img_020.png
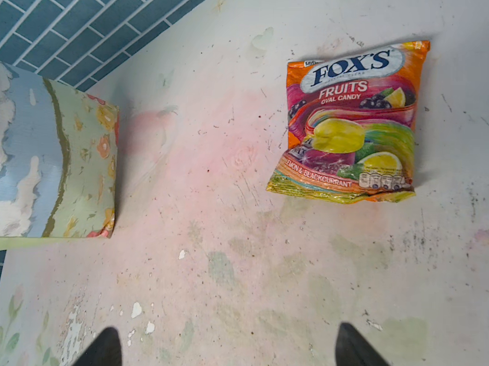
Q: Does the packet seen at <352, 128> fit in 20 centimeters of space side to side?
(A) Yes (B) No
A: (A) Yes
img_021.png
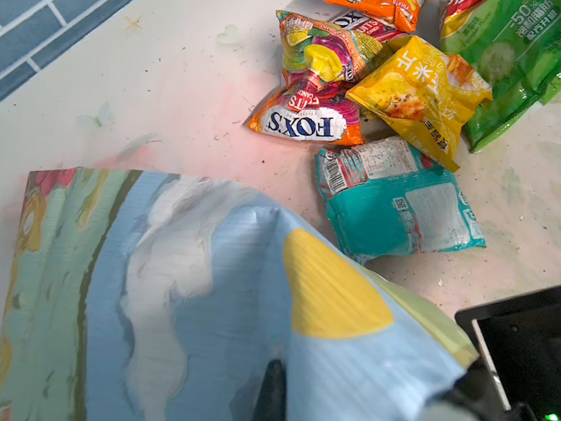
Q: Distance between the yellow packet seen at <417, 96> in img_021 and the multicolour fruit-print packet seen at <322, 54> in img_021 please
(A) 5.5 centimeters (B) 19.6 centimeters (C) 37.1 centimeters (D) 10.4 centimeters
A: (D) 10.4 centimeters
